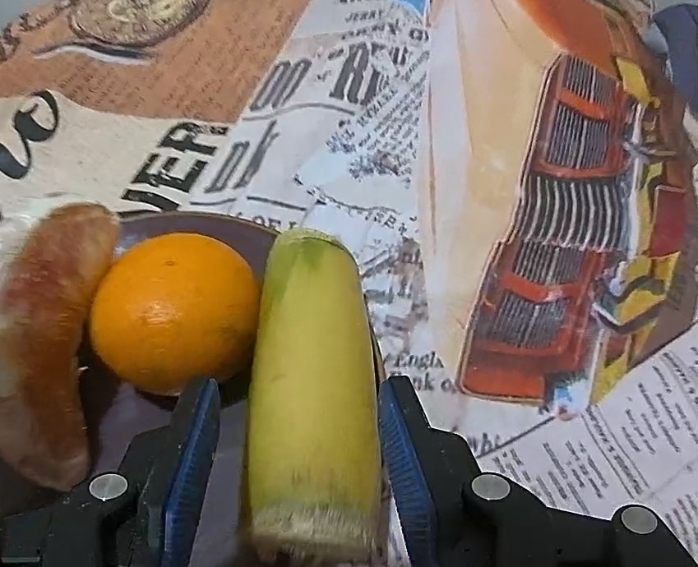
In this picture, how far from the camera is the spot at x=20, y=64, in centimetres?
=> 34.0 centimetres
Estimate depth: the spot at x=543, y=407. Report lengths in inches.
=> 6.8 inches
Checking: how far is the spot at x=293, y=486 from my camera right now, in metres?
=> 0.117 metres
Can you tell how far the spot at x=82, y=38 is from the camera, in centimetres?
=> 34.5 centimetres
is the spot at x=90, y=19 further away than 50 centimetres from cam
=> no
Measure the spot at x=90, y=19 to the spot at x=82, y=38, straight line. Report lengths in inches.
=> 1.3 inches
